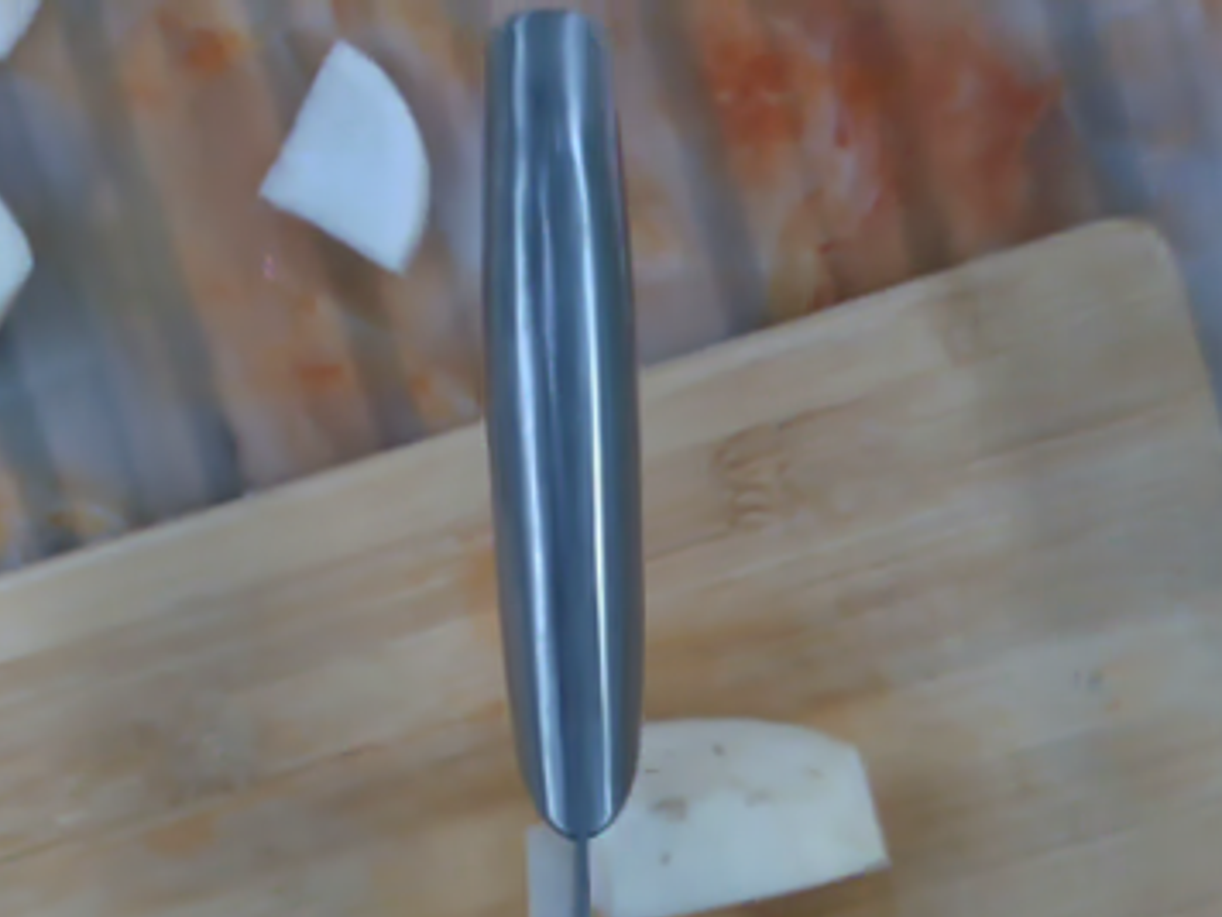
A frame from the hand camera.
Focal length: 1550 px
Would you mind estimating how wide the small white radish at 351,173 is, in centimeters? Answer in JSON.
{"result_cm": 3.1}
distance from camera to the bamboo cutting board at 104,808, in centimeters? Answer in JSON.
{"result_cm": 33.1}
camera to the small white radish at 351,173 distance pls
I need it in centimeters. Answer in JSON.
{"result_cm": 33.1}
